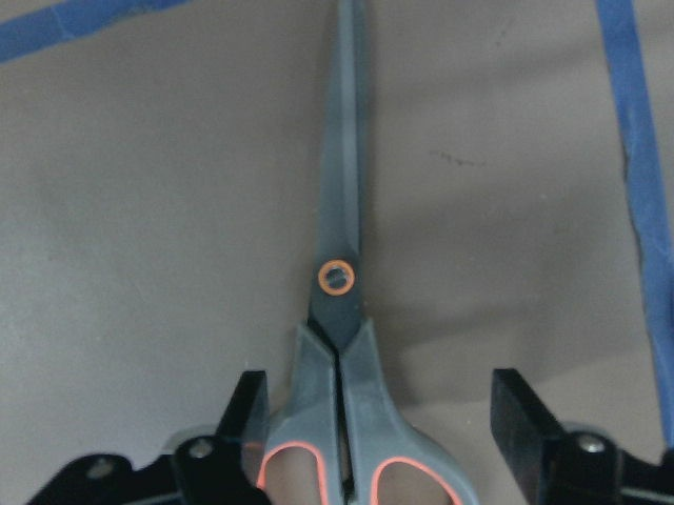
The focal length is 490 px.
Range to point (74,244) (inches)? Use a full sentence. Looking through the camera, point (74,244) is about 6.0 in away.
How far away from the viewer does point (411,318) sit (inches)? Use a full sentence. Measured from the camera, point (411,318) is 6.2 in away.
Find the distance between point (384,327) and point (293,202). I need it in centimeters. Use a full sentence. Point (293,202) lies at a distance from point (384,327) of about 5.0 cm.
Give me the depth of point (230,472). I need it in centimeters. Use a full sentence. Point (230,472) sits 10.0 cm from the camera.
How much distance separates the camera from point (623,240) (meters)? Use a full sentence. The camera is separated from point (623,240) by 0.152 m.
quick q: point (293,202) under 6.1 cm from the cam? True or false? False.
